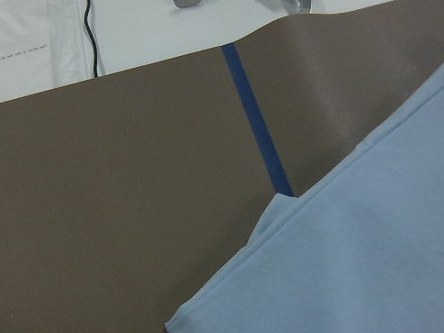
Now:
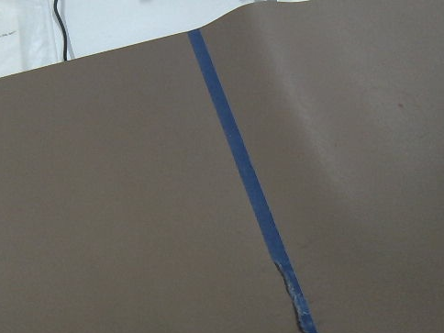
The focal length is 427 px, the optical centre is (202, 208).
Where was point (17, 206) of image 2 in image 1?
[49, 226]
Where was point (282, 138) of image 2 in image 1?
[320, 156]
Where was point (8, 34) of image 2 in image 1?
[39, 48]
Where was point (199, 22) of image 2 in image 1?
[232, 35]
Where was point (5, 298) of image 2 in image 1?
[35, 321]
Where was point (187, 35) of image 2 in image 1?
[221, 49]
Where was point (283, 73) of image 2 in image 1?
[321, 89]
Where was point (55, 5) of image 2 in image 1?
[85, 19]
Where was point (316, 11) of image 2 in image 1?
[356, 23]
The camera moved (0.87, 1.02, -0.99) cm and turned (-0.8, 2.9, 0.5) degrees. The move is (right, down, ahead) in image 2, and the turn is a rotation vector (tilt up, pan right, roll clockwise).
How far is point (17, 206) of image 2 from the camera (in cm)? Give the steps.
Same point in image 1: (49, 226)
Lens distortion: small
With the camera's turn undone = (49, 226) rotated by (0.8, -2.9, -0.5) degrees = (24, 222)
Parallax in y = 222 - 206 = 16 px
Pixels from centre = 222 - 208 = 14 px
Depth = (focal length * move down - pixels from centre * move ahead) / parallax = (427 * 1.02 - 14 * (-0.99)) / 16 = (435.54 - (-13.86)) / 16 = 449.4 / 16 = 28.1 cm
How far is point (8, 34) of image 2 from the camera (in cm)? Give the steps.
Same point in image 1: (39, 48)
Lens distortion: small
With the camera's turn undone = (39, 48) rotated by (0.8, -2.9, -0.5) degrees = (11, 39)
Parallax in y = 39 - 34 = 5 px, too small to triangulate
Depth by eye: about 48.3 cm
